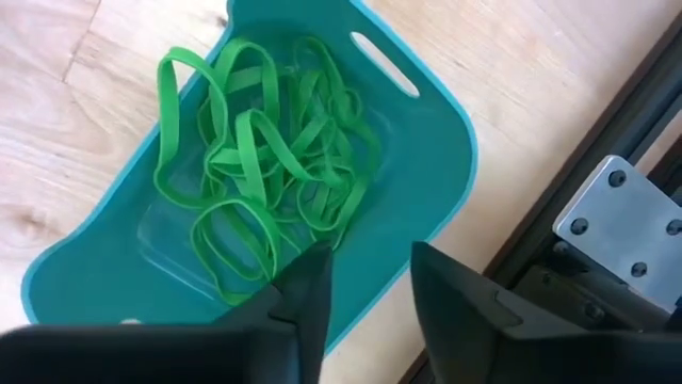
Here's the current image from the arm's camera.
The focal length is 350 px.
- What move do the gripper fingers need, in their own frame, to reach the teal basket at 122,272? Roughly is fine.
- left by 0.11 metres, then down by 0.03 metres, then forward by 0.03 metres
